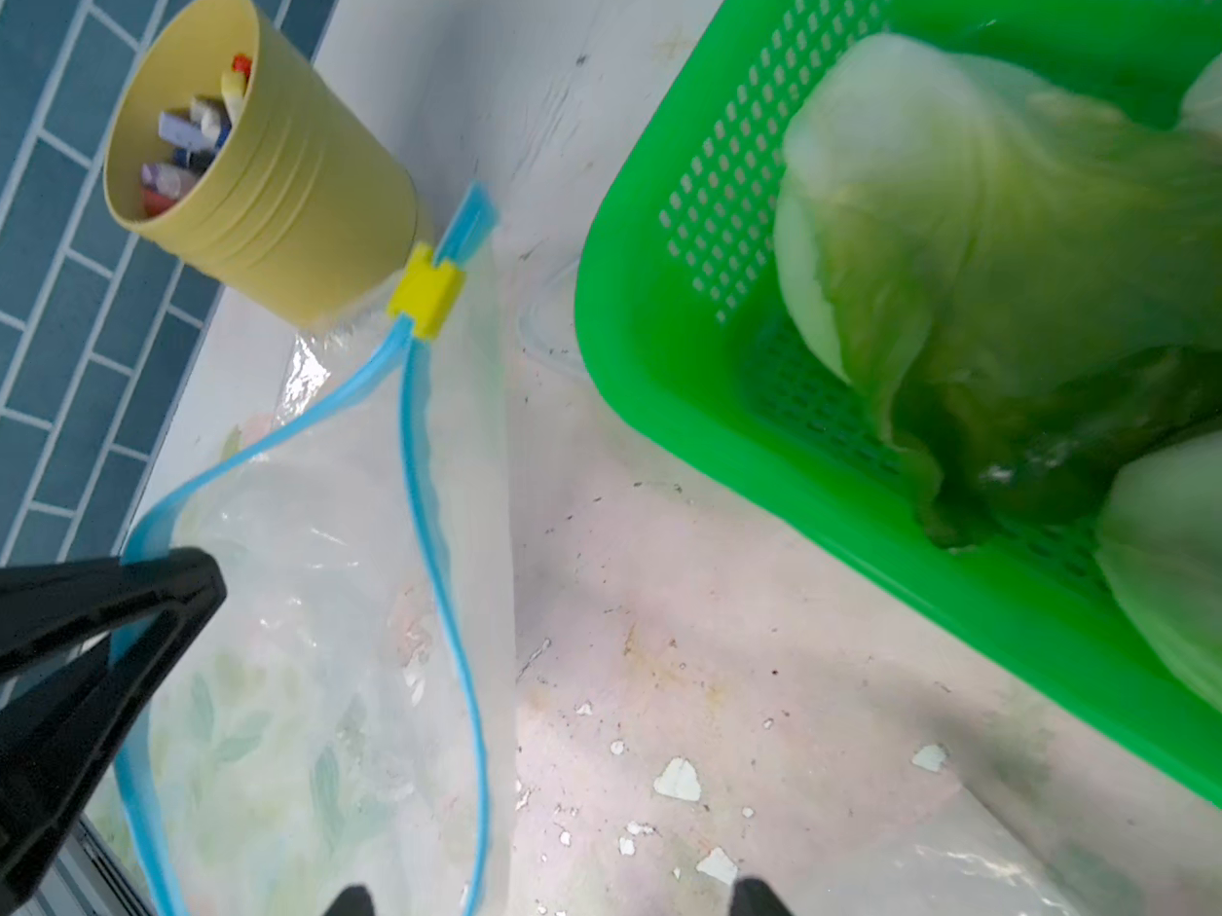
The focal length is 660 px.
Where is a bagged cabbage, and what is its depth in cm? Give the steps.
Position in the image: (1043, 279)
Opposite edges: (906, 38), (1169, 433)
Span in pixels = sqrt((1169 - 906)^2 + (433 - 38)^2) = 475 px
Real span: about 13.9 cm
Depth = focal length * real span / span in pixels = 660 * 13.9 / 475 = 19.3 cm
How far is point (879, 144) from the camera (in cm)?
21.2
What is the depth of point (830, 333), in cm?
21.9
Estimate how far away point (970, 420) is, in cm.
18.5
